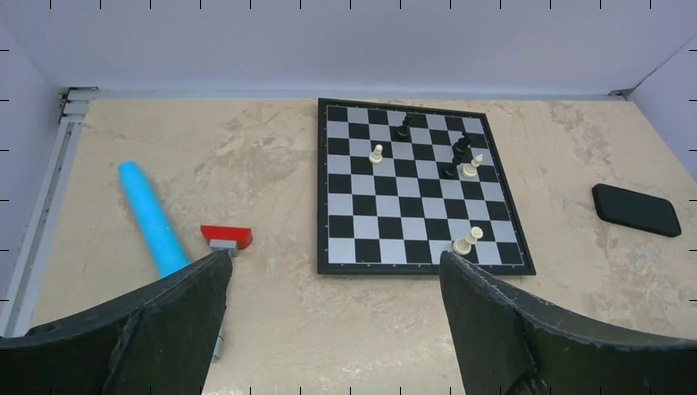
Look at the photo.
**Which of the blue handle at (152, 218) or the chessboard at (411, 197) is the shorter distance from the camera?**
The blue handle.

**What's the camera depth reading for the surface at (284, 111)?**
Approximately 61.1 cm.

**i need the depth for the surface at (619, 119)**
Approximately 76.4 cm.

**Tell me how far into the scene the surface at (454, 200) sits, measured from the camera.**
Approximately 54.8 cm.

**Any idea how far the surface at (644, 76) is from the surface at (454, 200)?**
Approximately 63.7 cm.

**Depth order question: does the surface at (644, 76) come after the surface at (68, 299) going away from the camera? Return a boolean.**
True

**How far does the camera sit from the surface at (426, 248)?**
Approximately 49.7 cm.

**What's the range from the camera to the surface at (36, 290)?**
Approximately 41.1 cm.

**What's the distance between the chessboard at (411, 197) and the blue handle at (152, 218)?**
Approximately 35.5 cm.

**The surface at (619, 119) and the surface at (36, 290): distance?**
Approximately 105.7 cm.

